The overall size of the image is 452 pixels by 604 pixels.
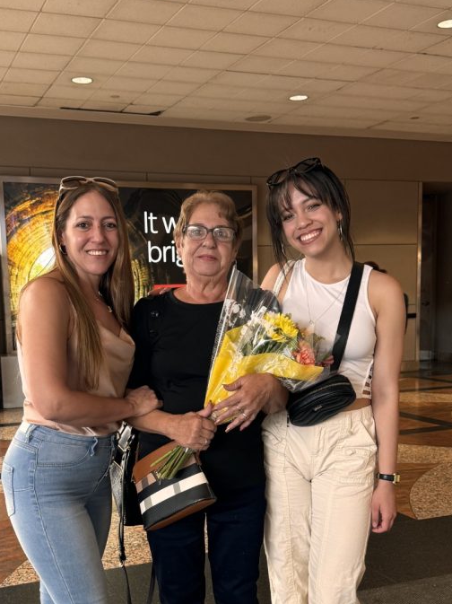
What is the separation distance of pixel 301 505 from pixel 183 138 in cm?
899

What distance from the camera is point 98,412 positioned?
5.42 feet

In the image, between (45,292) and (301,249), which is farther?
(301,249)

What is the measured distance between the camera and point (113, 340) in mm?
1781

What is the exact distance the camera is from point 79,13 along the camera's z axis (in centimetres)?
614

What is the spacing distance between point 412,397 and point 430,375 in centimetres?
256

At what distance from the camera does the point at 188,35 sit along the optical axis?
268 inches

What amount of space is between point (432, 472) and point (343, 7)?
151 inches

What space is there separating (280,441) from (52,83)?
279 inches

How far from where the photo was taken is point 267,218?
2.09 m

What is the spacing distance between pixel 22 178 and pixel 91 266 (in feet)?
26.2

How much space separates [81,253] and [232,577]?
0.92 m

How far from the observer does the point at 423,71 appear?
824 centimetres

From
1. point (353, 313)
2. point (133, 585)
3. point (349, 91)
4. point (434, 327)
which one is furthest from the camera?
point (434, 327)

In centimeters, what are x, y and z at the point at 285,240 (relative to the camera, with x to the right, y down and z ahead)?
(17, -17, 207)

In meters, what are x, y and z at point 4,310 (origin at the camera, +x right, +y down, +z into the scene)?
(-2.91, 0.11, 9.40)

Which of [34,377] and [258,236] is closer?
[34,377]

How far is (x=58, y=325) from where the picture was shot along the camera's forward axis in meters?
1.64

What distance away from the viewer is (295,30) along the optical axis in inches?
268

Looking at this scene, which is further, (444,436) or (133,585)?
(444,436)

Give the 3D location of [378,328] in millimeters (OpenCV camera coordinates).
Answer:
(405, 73, 1954)

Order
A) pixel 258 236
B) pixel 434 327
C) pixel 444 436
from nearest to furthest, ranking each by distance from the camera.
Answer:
pixel 444 436, pixel 258 236, pixel 434 327

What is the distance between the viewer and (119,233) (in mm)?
1826
